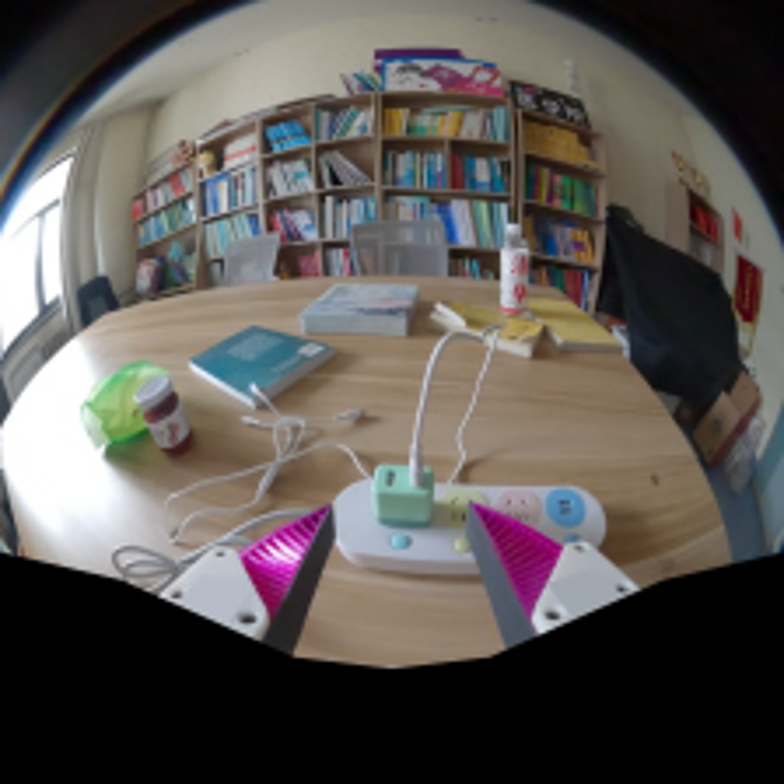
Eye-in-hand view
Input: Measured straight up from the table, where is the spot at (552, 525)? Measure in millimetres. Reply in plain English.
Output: The spot at (552, 525) is 30 mm above the table.
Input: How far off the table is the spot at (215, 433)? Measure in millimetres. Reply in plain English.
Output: The spot at (215, 433) is 0 mm above the table.
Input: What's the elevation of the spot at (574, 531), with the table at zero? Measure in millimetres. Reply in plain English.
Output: Measured up from the table, the spot at (574, 531) is at 29 mm.
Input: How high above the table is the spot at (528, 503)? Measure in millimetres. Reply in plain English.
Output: The spot at (528, 503) is 31 mm above the table.
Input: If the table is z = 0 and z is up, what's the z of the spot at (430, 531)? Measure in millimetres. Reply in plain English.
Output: Relative to the table, the height of the spot at (430, 531) is 30 mm.
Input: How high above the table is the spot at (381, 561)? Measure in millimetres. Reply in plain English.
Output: The spot at (381, 561) is 21 mm above the table.
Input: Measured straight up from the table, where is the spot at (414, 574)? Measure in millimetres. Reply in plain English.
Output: Measured up from the table, the spot at (414, 574) is at 0 mm.
